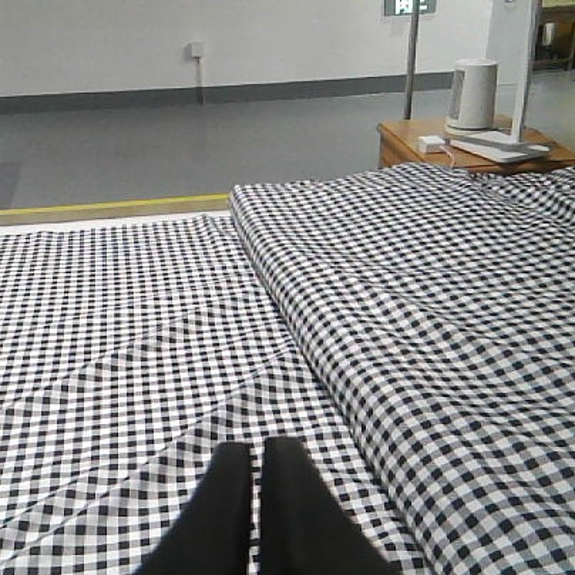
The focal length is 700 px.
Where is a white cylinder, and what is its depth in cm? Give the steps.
Pixel: (474, 88)
Endpoints: (452, 92), (495, 96)
Size in the image = √((495 - 452)² + (96 - 92)²) = 43 px
True size ≈ 11.4 cm
Distance from the camera = focal length · true size / size in the image = 700 · 11.4 / 43 = 185.6 cm
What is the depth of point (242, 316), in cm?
107.8
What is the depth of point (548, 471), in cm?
63.5
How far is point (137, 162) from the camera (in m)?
3.647
